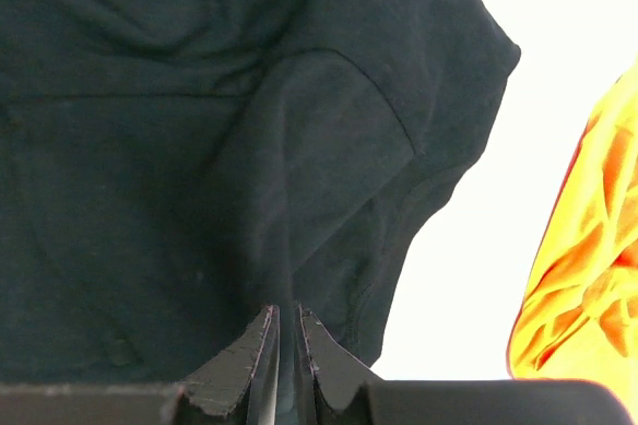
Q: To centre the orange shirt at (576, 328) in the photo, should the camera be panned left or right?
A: right
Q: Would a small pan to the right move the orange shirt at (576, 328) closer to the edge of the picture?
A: no
